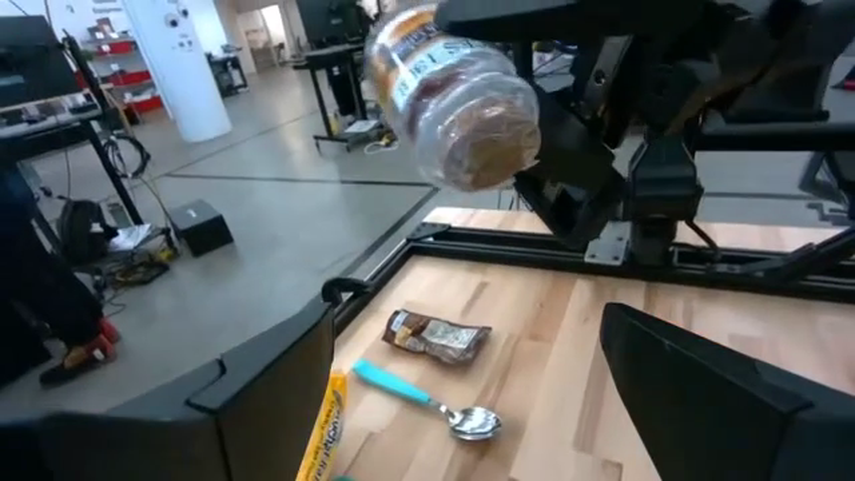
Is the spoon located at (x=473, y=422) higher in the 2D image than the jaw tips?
no
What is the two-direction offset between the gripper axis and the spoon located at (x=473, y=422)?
right by 2.9 centimetres, down by 24.4 centimetres
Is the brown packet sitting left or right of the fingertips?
left
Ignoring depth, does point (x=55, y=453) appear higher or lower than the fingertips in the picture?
lower
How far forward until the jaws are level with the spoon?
23.2 centimetres
